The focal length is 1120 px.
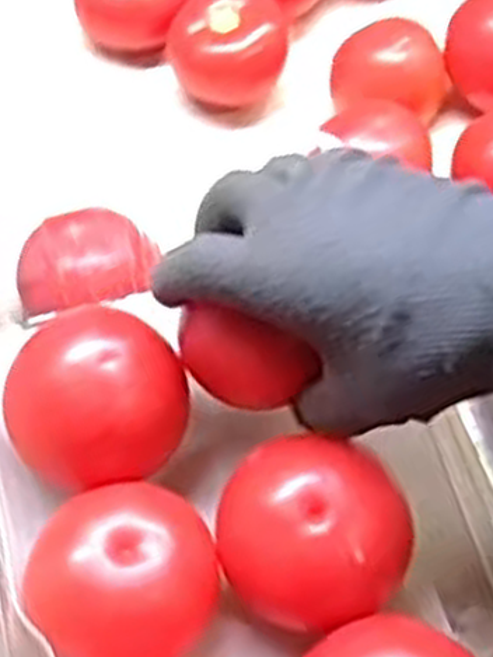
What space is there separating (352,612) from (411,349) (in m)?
0.098

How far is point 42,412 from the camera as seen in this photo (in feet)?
1.345

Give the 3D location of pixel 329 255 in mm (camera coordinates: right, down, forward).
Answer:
(26, -23, 361)

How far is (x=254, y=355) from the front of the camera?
40.0cm

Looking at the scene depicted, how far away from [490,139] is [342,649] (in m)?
0.359

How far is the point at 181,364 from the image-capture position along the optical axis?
1.403 feet

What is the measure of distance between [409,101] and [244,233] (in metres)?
0.319

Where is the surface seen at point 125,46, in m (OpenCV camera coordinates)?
(-0.080, -0.185, 0.735)

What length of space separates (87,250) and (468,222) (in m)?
0.268

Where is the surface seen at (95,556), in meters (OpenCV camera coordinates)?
(-0.051, 0.078, 0.377)

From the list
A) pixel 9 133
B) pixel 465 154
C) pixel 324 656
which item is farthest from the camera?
pixel 9 133

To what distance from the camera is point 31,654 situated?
37.6cm

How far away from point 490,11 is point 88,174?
0.862 feet

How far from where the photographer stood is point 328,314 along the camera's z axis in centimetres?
36.1

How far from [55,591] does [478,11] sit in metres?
0.467

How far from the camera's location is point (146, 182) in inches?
27.69

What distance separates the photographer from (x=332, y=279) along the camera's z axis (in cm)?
35.8

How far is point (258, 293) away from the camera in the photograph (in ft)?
1.215

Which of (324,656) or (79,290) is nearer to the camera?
(324,656)

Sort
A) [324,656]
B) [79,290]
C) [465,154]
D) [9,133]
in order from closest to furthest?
[324,656]
[79,290]
[465,154]
[9,133]

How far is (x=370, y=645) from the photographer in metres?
0.376

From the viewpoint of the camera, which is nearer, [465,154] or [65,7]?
[465,154]

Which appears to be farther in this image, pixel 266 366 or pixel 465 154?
pixel 465 154
